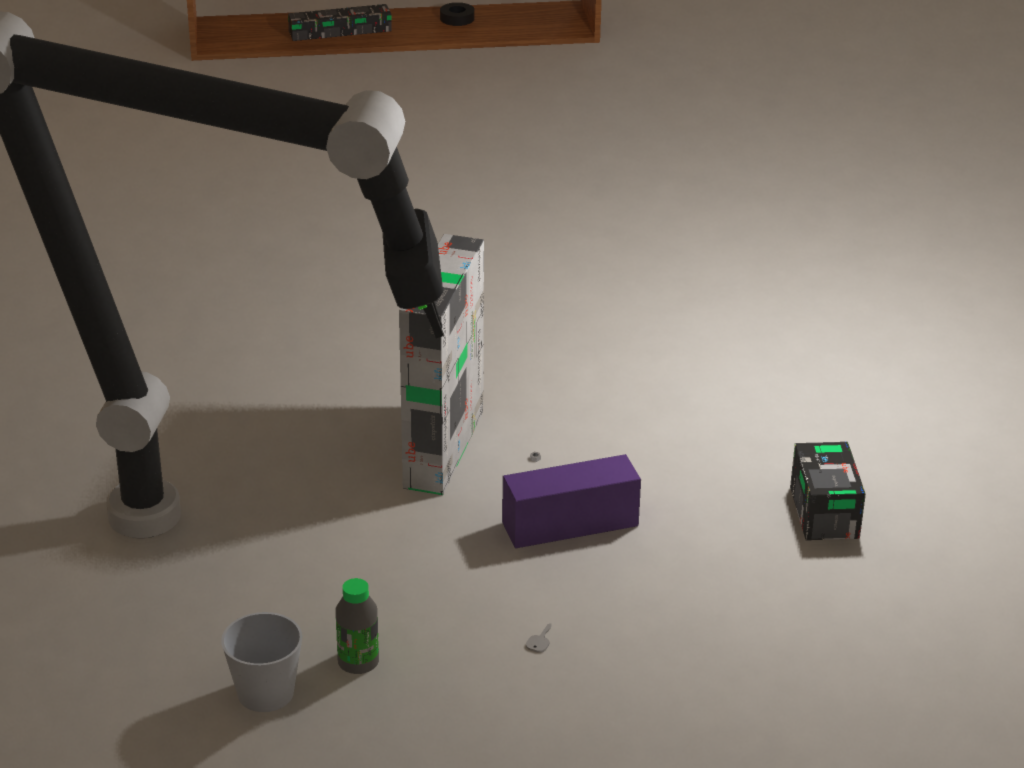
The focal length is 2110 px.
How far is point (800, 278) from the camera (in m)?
3.221
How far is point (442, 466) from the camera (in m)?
2.728
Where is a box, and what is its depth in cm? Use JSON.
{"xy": [443, 370], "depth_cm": 265.3}
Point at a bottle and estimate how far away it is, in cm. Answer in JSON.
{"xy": [357, 628], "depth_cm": 242.7}
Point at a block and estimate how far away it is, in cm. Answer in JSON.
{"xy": [570, 500], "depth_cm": 264.6}
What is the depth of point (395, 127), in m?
2.293
